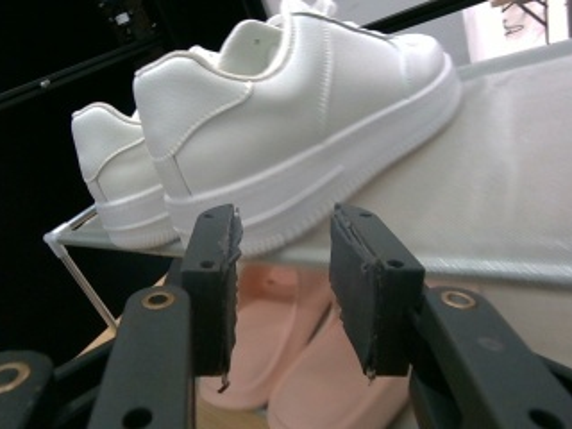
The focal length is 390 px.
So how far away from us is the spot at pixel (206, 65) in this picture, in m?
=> It's roughly 0.176m from the lens.
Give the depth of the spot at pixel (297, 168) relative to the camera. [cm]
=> 19.1cm from the camera.
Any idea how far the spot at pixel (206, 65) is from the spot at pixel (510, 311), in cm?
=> The distance is about 31.8cm.
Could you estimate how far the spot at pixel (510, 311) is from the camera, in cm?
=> Estimated at 34.4cm.
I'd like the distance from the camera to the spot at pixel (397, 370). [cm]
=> Around 8.1cm.
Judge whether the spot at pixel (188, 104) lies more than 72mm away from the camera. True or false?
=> true
